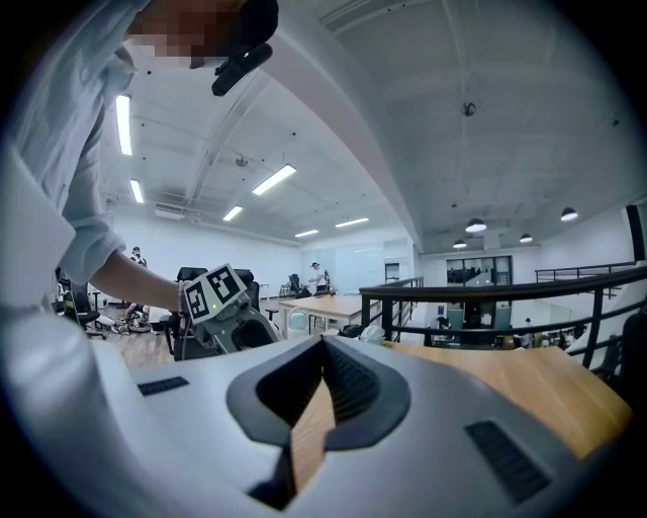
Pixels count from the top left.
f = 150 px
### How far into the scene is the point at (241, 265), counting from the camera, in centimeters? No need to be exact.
Approximately 532 centimeters

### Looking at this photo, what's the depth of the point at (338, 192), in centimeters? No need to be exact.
Approximately 460 centimeters

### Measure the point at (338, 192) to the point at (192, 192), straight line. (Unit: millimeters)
Approximately 4337 millimeters

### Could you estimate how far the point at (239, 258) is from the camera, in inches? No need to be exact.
Approximately 208 inches

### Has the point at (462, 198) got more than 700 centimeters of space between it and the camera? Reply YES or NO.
NO

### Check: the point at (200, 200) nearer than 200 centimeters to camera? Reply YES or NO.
NO

